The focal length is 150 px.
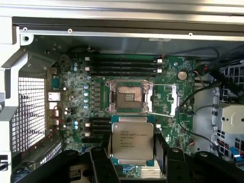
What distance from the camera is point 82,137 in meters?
0.330

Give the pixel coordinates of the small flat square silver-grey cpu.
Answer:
(132, 140)

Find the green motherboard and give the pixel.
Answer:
[171,91]

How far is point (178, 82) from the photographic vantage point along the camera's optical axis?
1.080 feet

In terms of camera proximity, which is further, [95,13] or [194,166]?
[95,13]

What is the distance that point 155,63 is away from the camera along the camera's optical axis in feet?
1.040

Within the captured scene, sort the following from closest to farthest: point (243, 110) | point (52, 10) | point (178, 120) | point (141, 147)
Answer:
point (141, 147), point (52, 10), point (243, 110), point (178, 120)

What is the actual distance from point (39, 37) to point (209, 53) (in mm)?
298

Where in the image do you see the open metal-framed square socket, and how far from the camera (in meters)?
(129,97), 0.322 meters

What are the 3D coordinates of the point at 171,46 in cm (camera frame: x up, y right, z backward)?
(7.9, 8.4, -25.3)

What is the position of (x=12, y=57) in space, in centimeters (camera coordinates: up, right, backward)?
(4.1, -12.8, -17.3)

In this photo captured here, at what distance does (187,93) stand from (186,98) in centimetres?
2.9

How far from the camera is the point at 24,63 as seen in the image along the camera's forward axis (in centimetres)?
18.4

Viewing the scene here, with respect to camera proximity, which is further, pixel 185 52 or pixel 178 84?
pixel 178 84

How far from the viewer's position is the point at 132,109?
32.4 centimetres

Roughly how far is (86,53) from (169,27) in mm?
196

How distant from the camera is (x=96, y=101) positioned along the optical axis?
0.324 metres

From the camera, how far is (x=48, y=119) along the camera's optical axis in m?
0.299

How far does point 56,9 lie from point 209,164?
0.659 ft

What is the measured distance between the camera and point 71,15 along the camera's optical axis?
0.167 meters
